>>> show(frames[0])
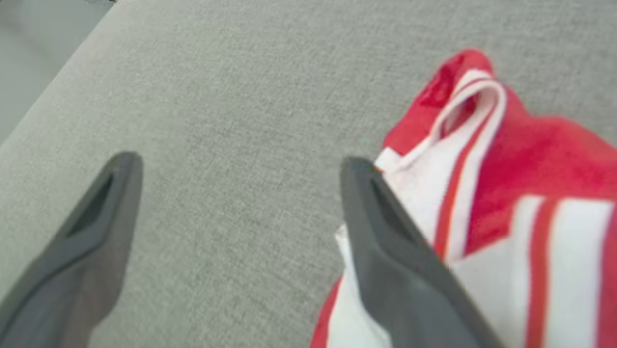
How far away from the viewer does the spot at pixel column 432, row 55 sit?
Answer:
Approximately 225 millimeters.
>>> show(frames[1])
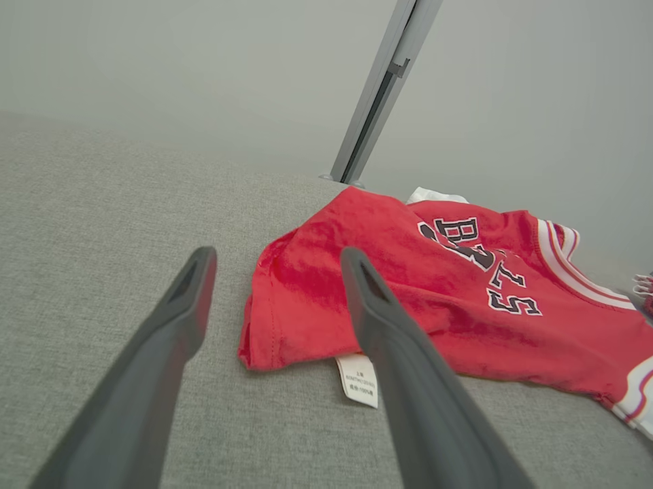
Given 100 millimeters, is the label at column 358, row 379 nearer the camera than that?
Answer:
No.
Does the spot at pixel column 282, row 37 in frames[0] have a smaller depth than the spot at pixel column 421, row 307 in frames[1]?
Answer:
No.
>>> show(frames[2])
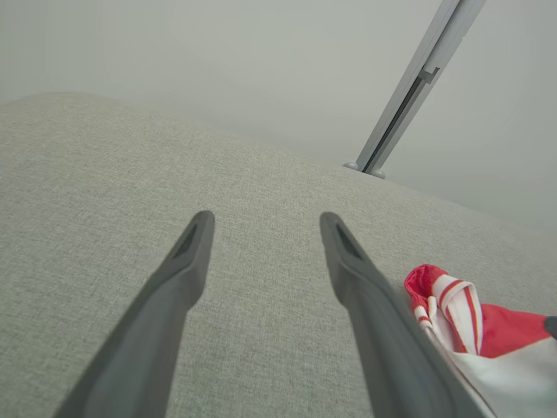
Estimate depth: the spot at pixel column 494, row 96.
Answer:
Approximately 599 millimeters.
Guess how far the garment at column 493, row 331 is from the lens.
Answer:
Approximately 215 millimeters.
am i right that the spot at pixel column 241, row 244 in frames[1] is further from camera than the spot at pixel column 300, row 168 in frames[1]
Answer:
No.
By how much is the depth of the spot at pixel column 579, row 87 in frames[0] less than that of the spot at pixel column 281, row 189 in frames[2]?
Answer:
139 millimeters.
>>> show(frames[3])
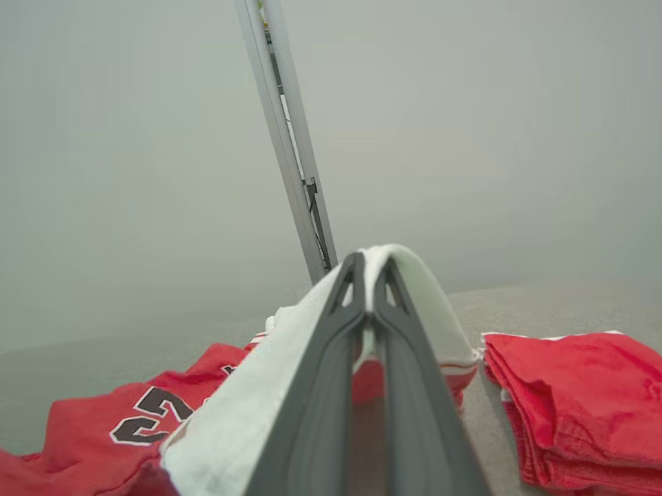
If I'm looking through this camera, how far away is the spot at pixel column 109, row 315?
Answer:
Approximately 909 millimeters.
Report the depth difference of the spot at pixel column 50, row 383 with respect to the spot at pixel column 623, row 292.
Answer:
Approximately 109 millimeters.
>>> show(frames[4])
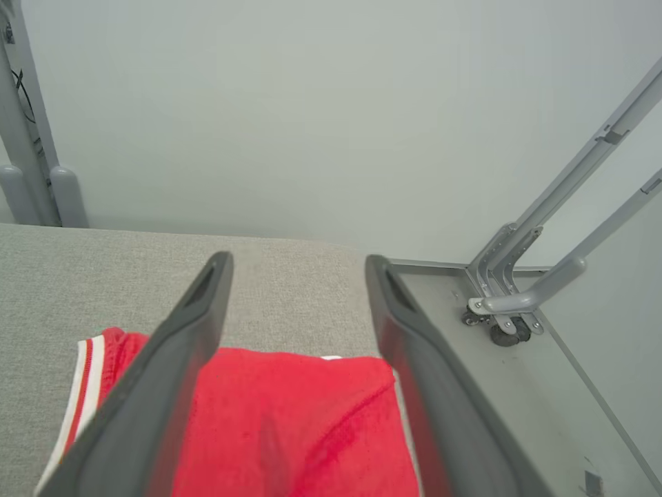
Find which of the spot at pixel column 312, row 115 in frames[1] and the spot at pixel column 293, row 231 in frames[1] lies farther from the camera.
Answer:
The spot at pixel column 312, row 115 in frames[1].
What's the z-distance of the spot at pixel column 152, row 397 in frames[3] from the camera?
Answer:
Approximately 335 millimeters.
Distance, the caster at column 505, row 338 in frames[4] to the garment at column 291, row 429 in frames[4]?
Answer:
Approximately 766 millimeters.
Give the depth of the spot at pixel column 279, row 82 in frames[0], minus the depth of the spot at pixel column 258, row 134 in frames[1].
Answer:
-400 millimeters.
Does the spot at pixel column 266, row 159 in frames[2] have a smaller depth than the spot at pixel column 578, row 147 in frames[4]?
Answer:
Yes.
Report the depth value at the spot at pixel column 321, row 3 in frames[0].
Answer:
Approximately 290 millimeters.
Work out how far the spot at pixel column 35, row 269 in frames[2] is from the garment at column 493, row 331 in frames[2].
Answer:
Approximately 329 millimeters.
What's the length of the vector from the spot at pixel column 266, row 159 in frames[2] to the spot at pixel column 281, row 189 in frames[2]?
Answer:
Approximately 73 millimeters.
